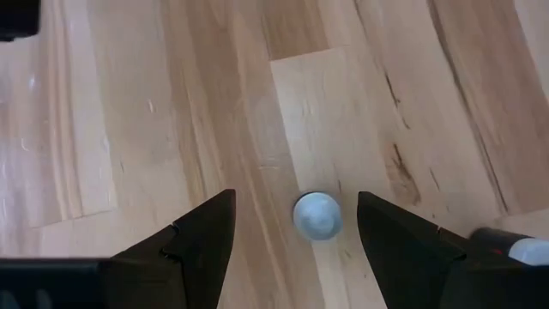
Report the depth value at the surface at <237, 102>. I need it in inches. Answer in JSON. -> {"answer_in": 5.5}
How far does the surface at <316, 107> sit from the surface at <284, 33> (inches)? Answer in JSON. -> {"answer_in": 1.7}
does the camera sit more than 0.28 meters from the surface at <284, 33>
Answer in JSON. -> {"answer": false}
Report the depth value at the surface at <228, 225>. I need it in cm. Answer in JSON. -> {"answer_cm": 9.4}
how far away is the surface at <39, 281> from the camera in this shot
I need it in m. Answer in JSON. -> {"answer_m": 0.035}
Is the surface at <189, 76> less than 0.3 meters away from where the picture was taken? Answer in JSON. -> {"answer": true}
